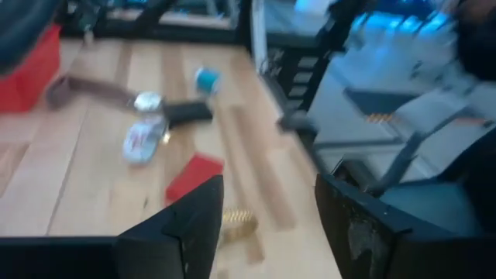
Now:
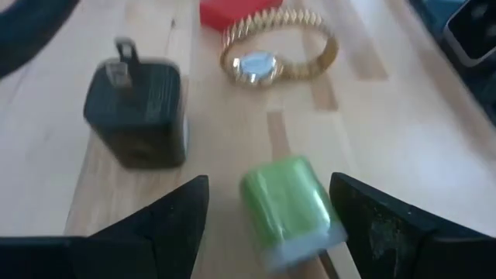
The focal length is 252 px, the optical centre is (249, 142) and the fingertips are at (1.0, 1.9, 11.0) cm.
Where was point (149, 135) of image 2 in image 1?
out of view
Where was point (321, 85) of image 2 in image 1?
[252, 241]
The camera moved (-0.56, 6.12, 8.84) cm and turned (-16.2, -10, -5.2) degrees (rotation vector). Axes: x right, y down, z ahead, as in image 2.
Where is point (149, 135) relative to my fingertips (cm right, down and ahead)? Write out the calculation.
Same point in image 1: out of view, so can't triangulate
Estimated depth ≈ 9.1 cm
Right of the camera = (x - centre x) * depth / focal length = (149 - 249) * 9.1 / 252 = -3.6 cm
Down from the camera = (y - centre y) * depth / focal length = (135 - 142) * 9.1 / 252 = -0.3 cm
Offset = (right, down, depth) - fingertips = (-3.6, -0.3, 9.1) - (1.0, 1.9, 11.0) = (-4.6, -2.2, -1.9) cm
Is that point where the fingertips would close? no
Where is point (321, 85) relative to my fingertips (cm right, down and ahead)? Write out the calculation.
Same point in image 1: (252, 241)
Lens distortion: small
With the camera's turn undone = (252, 241) rotated by (16.2, 10, 5.2) degrees = (290, 168)
Shift in y = 168 - 85 = 83 px
Pixels from centre = 168 - 142 = 26 px
Depth = (focal length * move down - pixels from centre * move ahead) / shift = (252 * 6.12 - 26 * 8.84) / 83 = (1542.24 - 229.84) / 83 = 1312.4 / 83 = 15.8 cm
Right of the camera = (x - centre x) * depth / focal length = (321 - 249) * 15.8 / 252 = 4.5 cm
Down from the camera = (y - centre y) * depth / focal length = (85 - 142) * 15.8 / 252 = -3.6 cm
Offset = (right, down, depth) - fingertips = (4.5, -3.6, 15.8) - (1.0, 1.9, 11.0) = (3.5, -5.5, 4.8) cm
Is that point where the fingertips would close? no
